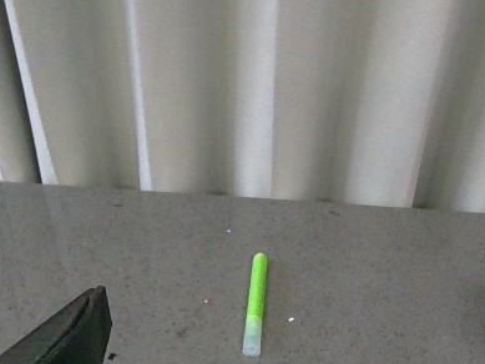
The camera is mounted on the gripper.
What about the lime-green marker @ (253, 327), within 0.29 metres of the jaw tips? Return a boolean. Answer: False
